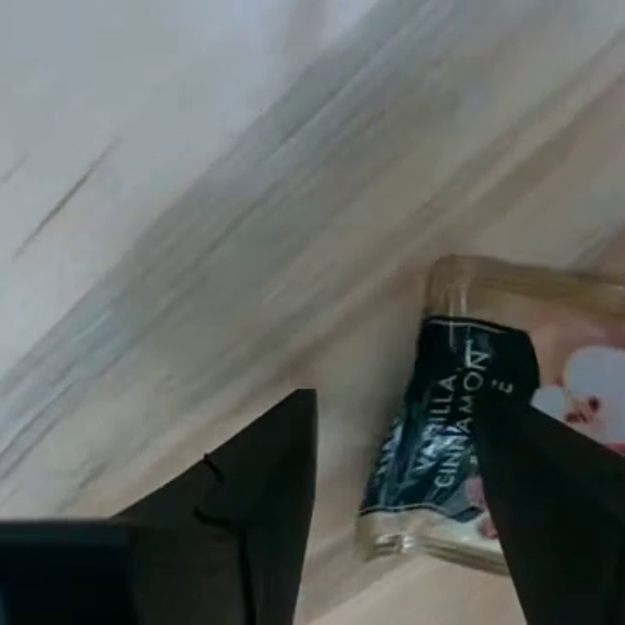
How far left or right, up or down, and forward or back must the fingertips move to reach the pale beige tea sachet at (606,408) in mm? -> The pale beige tea sachet at (606,408) is 37 mm to the right, 4 mm up and 5 mm back.
